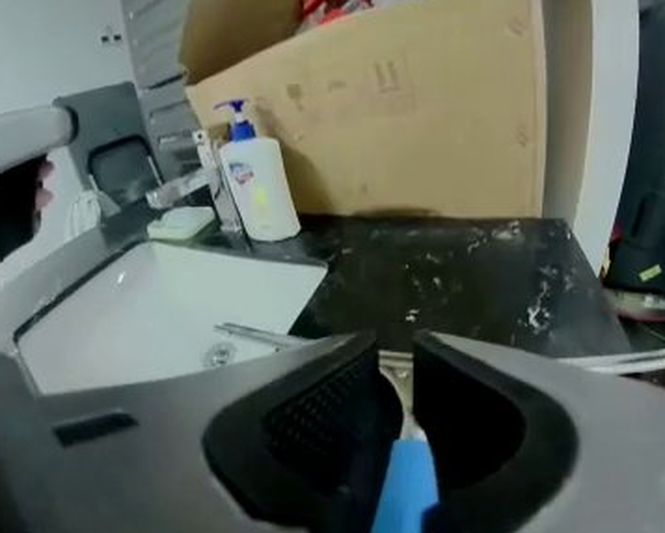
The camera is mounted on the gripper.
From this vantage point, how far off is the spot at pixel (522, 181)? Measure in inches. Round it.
11 in
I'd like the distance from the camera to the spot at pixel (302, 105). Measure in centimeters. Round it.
31 cm
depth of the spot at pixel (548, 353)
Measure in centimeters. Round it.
17 cm
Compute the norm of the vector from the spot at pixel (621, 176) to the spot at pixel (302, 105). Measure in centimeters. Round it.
60 cm
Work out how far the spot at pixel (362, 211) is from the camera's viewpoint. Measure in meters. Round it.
0.41 m
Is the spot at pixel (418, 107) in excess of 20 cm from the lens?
yes
